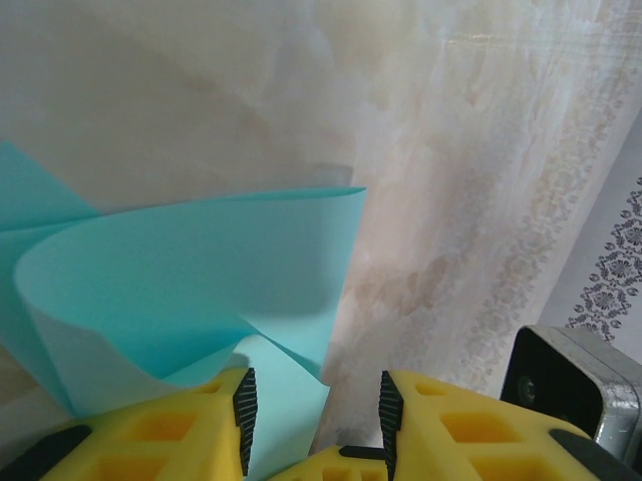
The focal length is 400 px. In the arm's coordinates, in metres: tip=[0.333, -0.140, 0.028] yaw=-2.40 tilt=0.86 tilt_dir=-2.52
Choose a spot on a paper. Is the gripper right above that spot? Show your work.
Paper: pixel (143, 301)
Where the gripper would land: (279, 360)
Offset right in the image: about -0.028 m
Offset up in the image: about 0.035 m
Image right, in the arm's axes = (cos(yaw), sin(yaw)) = (cos(-2.40), sin(-2.40)) = (-0.737, -0.675)
Image up, in the arm's axes = (-sin(yaw), cos(yaw)) = (0.675, -0.737)
Move = offset right * image right + offset up * image up = -0.028 * (-0.737, -0.675) + 0.035 * (0.675, -0.737) = (0.044, -0.007) m
Target = tip + move = (0.333, -0.140) + (0.044, -0.007) = (0.377, -0.147) m
Distance to move = sqrt(0.044^2 + (-0.007)^2) = 0.045 m
Lined up (within 0.02 m)? 0.045 >= 0.02, so no
